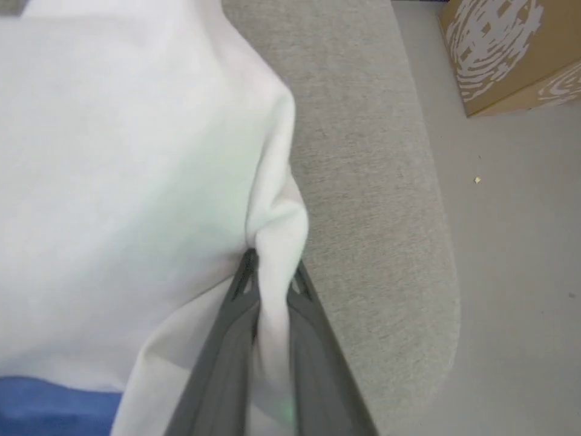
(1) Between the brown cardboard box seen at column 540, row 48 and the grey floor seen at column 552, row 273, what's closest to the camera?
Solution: the brown cardboard box
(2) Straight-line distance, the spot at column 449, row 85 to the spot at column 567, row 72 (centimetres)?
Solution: about 21.2 cm
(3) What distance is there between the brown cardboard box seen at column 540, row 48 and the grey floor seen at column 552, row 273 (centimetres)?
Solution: about 46.8 cm
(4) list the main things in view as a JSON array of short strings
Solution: ["white cloth", "blue fabric", "dark gripper fingers", "grey upholstered surface", "cardboard box", "grey floor"]
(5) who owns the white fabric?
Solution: can't tell from the photo
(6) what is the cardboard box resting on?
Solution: The cardboard box is on the grey floor.
